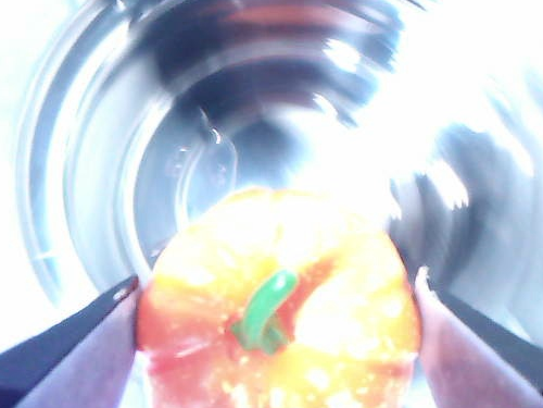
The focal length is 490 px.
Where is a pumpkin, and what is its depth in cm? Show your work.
Pixel: (280, 343)
Edges: (137, 322), (419, 322)
Size in pixels = 419 − 137 = 282 px
Physical size ≈ 6.9 cm
Distance = focal length × physical size / size in pixels = 490 × 6.9 / 282 = 12.0 cm
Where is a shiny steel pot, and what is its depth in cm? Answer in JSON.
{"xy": [249, 120], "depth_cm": 31.8}
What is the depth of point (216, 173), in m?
0.308
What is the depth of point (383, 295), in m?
0.119
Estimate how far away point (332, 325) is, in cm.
11.6
